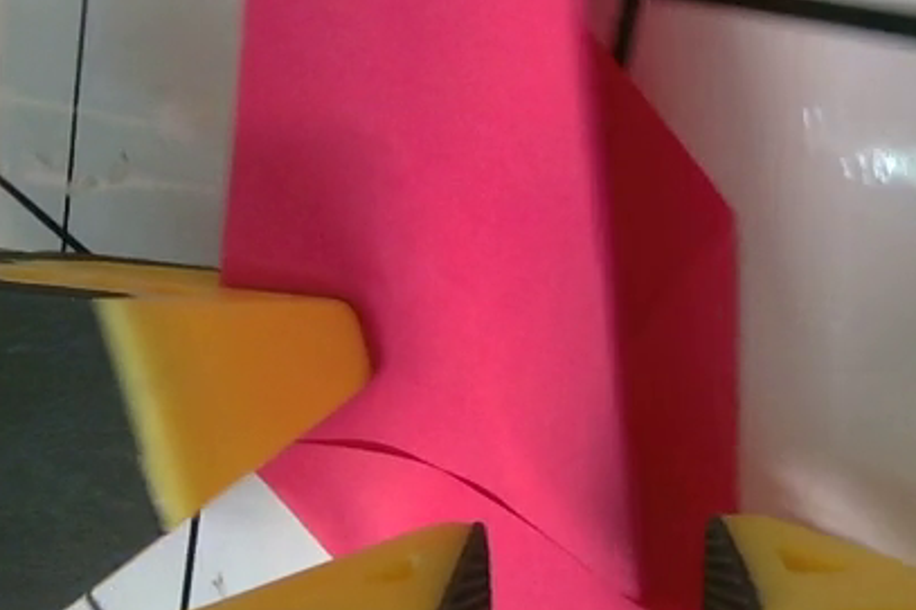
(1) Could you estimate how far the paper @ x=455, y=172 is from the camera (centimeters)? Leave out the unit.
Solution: 13.2
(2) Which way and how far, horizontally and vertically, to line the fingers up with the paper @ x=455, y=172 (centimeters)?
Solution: left 2.0, up 2.2
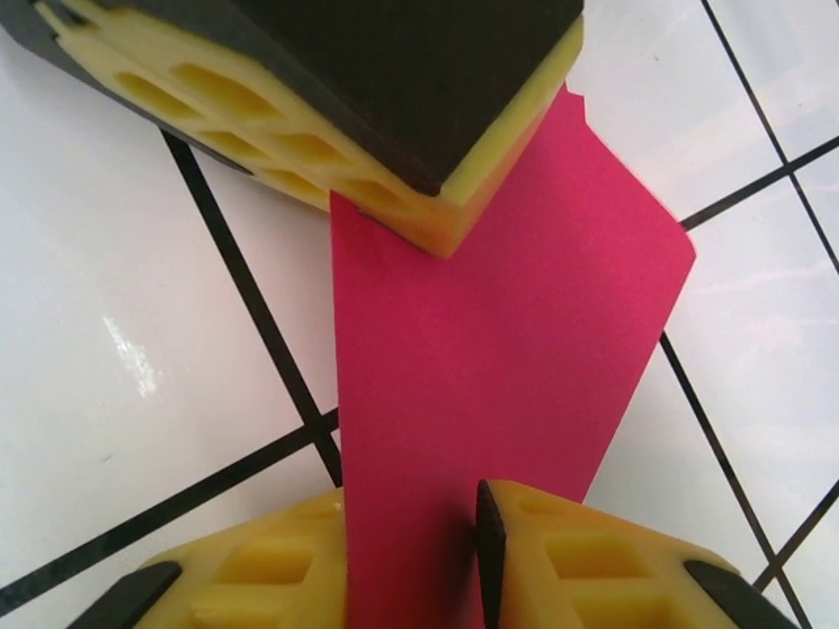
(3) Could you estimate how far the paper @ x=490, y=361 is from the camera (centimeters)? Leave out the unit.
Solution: 11.7
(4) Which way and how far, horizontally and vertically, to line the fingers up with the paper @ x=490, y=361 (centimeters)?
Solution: right 1.4, up 1.2
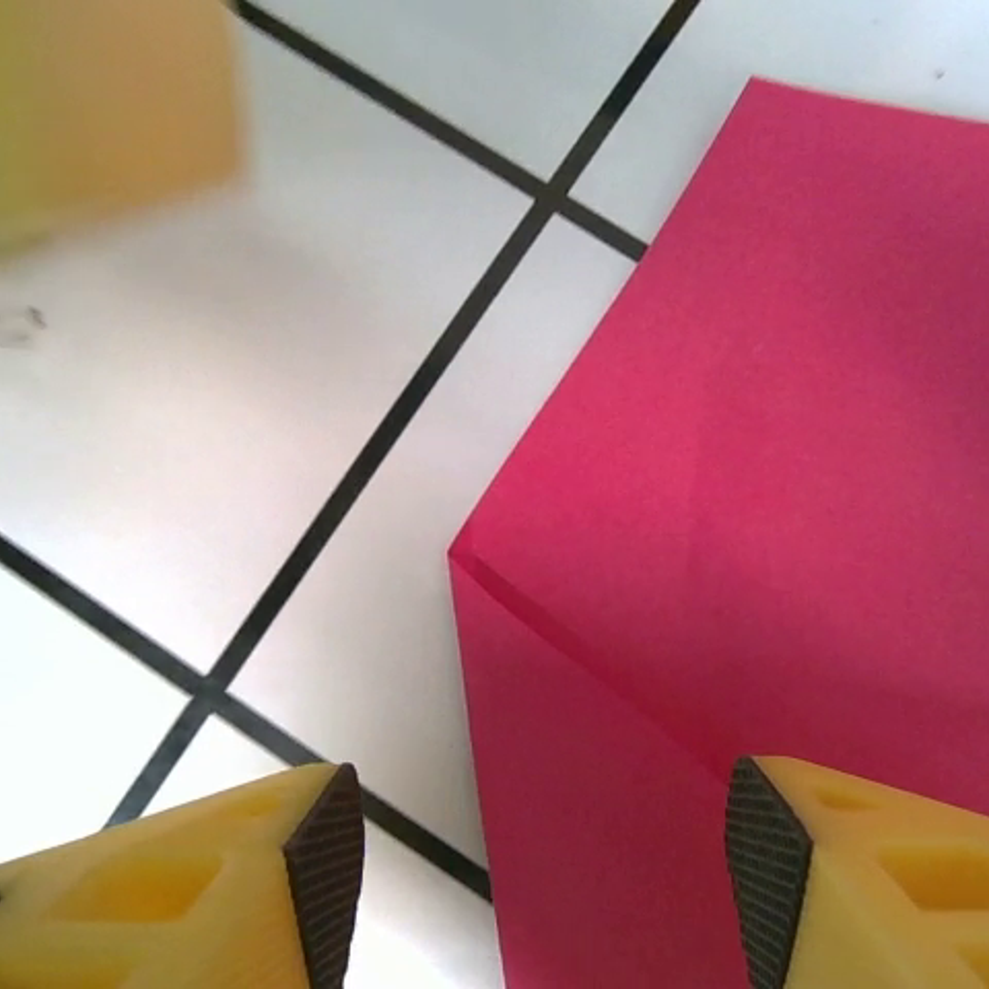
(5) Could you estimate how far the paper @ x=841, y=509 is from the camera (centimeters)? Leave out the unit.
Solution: 13.3
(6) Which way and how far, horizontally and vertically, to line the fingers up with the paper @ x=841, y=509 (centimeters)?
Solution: right 4.9, up 1.2
